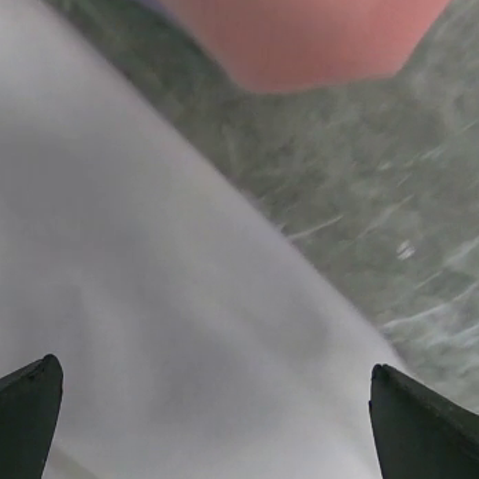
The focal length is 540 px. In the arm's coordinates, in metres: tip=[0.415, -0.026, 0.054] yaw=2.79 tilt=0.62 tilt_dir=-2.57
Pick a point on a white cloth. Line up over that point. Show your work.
White cloth: pixel (3, 211)
Spot straight below the gripper: (172, 320)
Offset right in the picture ~ -0.047 m
Offset up in the picture ~ 0.041 m
Picture right, in the arm's axes = (cos(yaw), sin(yaw)) = (cos(2.79), sin(2.79)) = (-0.939, 0.344)
Picture up, in the arm's axes = (-sin(yaw), cos(yaw)) = (-0.344, -0.939)
Move = offset right * picture right + offset up * picture up = -0.047 * (-0.939, 0.344) + 0.041 * (-0.344, -0.939) = (0.030, -0.055) m
New position = tip + move = (0.415, -0.026) + (0.030, -0.055) = (0.445, -0.081) m
Distance to move = sqrt(0.030**2 + (-0.055)**2) = 0.063 m
Already lined up (within 0.02 m)? 0.063 >= 0.02, so no
